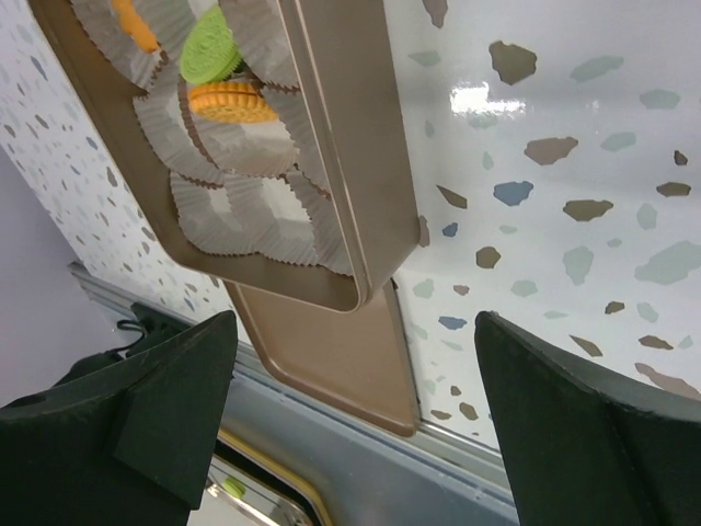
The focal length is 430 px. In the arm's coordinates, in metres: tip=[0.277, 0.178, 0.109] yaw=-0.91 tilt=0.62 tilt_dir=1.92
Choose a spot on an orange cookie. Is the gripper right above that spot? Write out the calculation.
Orange cookie: pixel (217, 101)
Spot straight below the gripper: (471, 197)
Gap right in the image ≈ -0.119 m
Gap up in the image ≈ 0.038 m
Image right, in the arm's axes = (cos(yaw), sin(yaw)) = (cos(-0.91), sin(-0.91)) = (0.614, -0.790)
Image up, in the arm's axes = (-sin(yaw), cos(yaw)) = (0.790, 0.614)
Move = gap right × image right + gap up × image up = -0.119 × (0.614, -0.790) + 0.038 × (0.790, 0.614) = (-0.043, 0.117) m
Target = tip + move = (0.277, 0.178) + (-0.043, 0.117) = (0.234, 0.295) m
Distance to move = √((-0.043)² + 0.117²) = 0.125 m
Lined up (within 0.02 m)? 0.125 ≥ 0.02, so no
